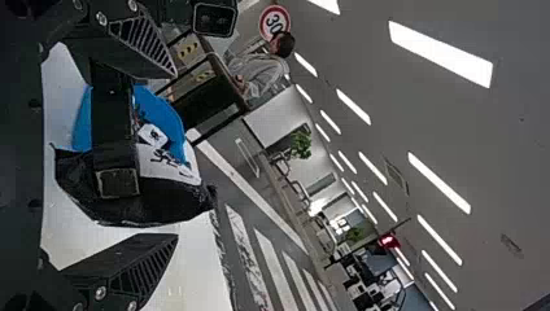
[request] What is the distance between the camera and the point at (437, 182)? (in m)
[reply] about 4.44 m
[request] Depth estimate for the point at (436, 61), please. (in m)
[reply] about 2.81 m
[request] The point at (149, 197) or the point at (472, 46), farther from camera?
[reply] the point at (472, 46)
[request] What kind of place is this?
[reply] A large indoor room
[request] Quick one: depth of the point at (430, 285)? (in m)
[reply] about 7.83 m
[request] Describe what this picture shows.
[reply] A tilted view past dark gripper parts shows a black and white bag and something blue on a white surface, with a person near a round sign and a large room with ceiling lights beyond.
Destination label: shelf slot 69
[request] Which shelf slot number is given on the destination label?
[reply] The label gives shelf slot 69.
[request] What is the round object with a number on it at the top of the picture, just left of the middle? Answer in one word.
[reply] Sign
